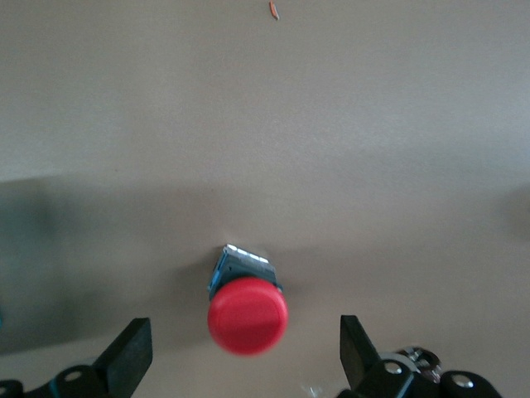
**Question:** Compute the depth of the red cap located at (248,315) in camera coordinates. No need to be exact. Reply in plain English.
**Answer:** From the viewpoint of this photo, the red cap located at (248,315) is 0.16 metres away.

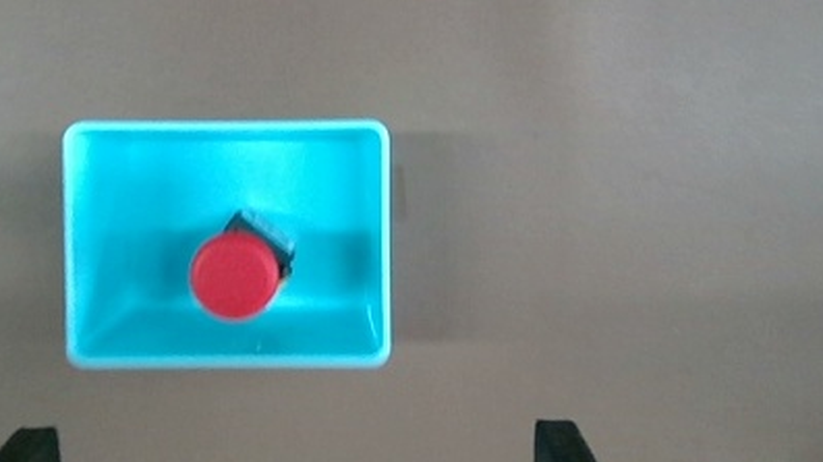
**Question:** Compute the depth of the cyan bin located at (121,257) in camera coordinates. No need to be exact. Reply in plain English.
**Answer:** From the viewpoint of this photo, the cyan bin located at (121,257) is 0.41 metres away.

